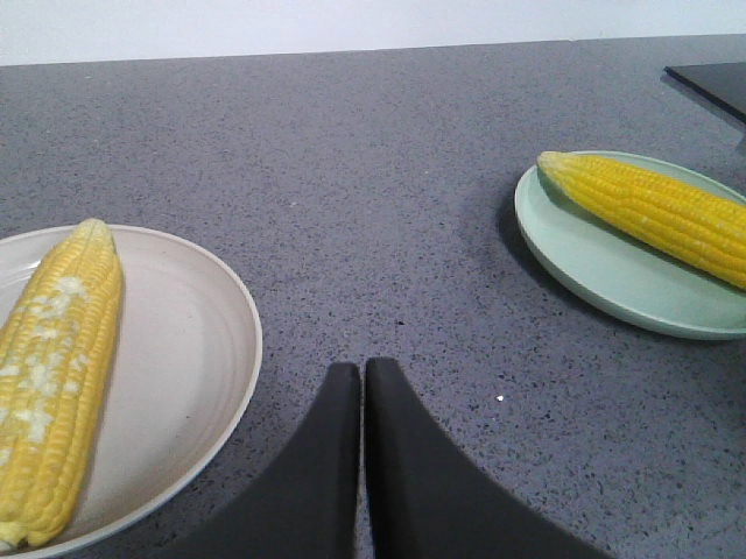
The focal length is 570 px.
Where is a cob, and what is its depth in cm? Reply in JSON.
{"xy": [682, 220], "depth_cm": 38.8}
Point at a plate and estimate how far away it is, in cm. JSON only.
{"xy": [184, 372], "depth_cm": 28.6}
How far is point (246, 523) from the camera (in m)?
0.065
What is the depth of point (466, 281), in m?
0.367
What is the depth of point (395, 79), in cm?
58.5
